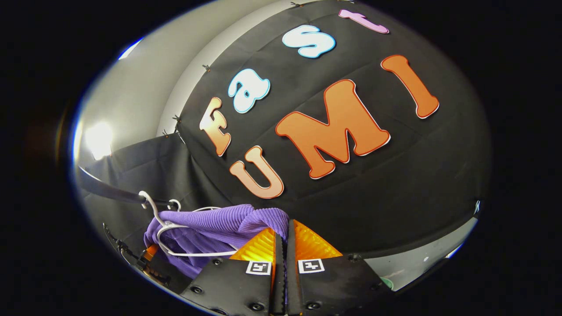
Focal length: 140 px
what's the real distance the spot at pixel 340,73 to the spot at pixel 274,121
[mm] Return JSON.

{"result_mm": 381}

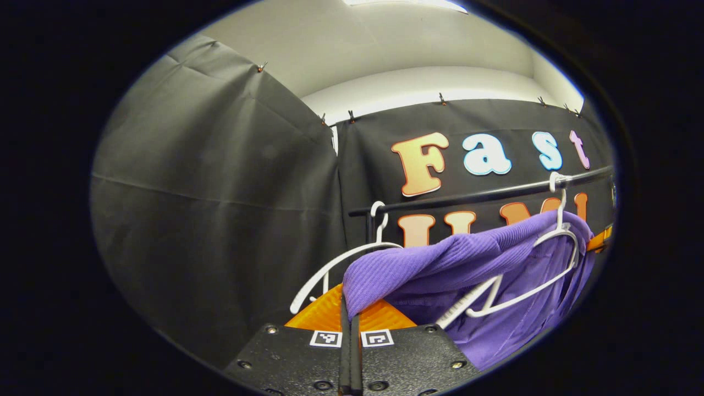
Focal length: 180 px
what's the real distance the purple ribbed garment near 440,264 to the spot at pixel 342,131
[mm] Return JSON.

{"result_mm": 1029}

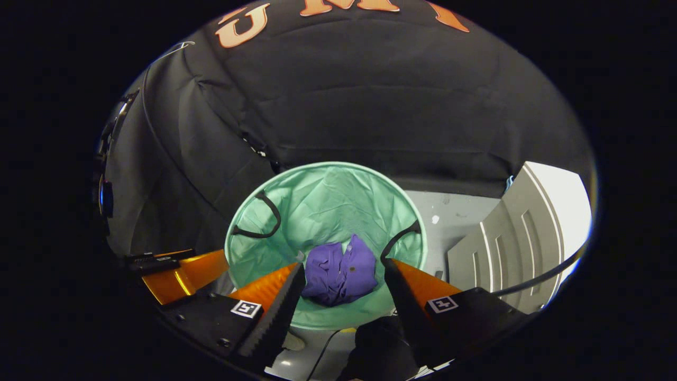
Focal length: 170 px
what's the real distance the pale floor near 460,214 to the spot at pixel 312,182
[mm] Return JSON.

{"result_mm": 925}

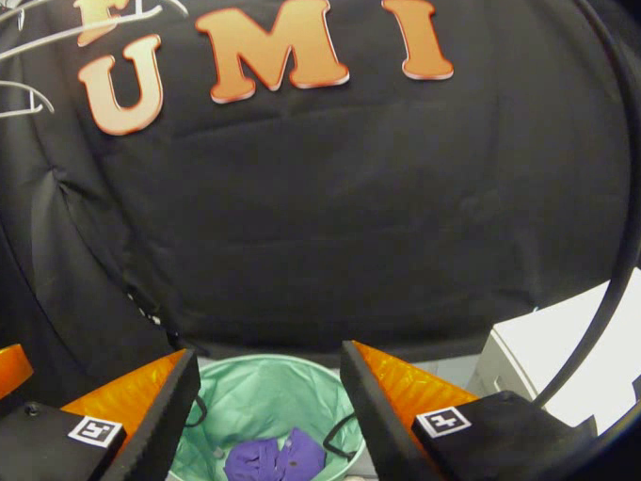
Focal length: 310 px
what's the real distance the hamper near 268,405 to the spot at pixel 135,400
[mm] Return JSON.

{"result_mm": 669}

